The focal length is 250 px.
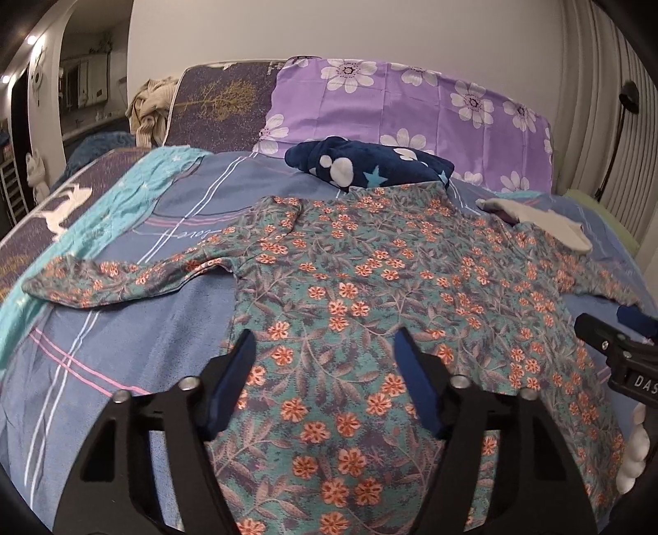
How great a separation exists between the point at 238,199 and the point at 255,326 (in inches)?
14.52

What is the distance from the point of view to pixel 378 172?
1.641ft

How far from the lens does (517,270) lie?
323mm

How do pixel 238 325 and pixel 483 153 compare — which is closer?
pixel 238 325

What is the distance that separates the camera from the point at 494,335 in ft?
0.73

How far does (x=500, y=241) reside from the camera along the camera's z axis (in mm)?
380

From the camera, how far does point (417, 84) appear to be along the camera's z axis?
0.88m

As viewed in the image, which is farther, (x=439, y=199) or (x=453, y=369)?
(x=439, y=199)

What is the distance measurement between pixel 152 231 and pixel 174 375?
350 millimetres

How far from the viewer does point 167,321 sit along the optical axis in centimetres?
21.9

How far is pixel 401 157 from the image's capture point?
0.50 metres

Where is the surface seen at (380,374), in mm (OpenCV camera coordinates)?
(45, 87, 190)

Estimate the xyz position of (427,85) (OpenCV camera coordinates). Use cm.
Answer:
(47.5, -85.0, 87.8)

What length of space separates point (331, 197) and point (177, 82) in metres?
1.25

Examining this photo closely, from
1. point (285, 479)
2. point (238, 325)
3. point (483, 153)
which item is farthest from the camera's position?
point (483, 153)

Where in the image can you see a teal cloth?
[102,218]

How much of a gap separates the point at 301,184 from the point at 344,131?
1.952 ft

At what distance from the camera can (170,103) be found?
910 mm
